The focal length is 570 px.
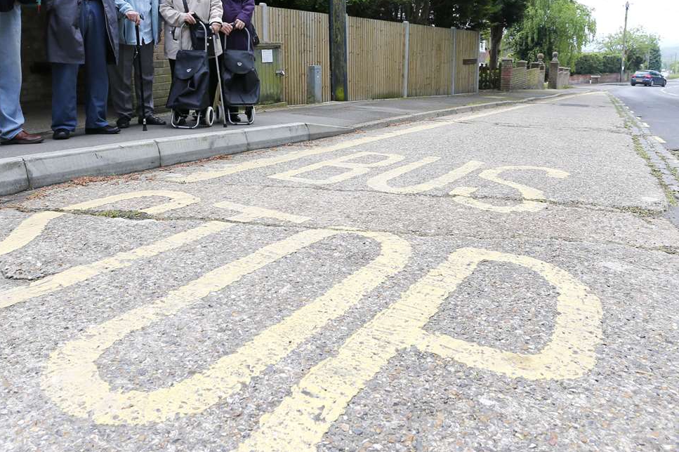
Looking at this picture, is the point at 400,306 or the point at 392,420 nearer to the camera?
the point at 392,420

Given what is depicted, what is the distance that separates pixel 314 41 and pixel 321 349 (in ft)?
35.0

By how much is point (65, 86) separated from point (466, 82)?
61.3ft

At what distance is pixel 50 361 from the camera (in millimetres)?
1713

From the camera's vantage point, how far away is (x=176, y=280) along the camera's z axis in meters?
2.36

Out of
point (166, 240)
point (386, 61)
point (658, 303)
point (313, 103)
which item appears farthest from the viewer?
point (386, 61)

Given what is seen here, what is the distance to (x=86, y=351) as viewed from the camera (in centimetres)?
178

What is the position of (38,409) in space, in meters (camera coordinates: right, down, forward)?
(-0.80, 0.48, 1.50)

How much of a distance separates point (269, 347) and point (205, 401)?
0.34 meters

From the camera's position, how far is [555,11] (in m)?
35.0

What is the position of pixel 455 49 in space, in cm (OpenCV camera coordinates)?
(404, -623, 1983)

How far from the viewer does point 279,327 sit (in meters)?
2.01

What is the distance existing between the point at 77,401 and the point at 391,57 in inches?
585

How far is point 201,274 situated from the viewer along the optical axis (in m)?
2.43

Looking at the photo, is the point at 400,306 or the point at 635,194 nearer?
the point at 400,306

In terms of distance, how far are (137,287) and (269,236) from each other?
0.86 metres

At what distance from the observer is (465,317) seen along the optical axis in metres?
2.17

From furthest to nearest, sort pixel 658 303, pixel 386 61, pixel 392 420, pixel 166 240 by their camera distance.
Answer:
pixel 386 61 > pixel 166 240 > pixel 658 303 > pixel 392 420

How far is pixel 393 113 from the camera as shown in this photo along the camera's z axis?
10237mm

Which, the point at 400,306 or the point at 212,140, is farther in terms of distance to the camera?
the point at 212,140

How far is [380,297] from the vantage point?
2294mm

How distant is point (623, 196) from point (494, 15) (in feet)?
66.0

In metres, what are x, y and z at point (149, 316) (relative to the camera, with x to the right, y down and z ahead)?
(-0.68, 0.32, 2.03)
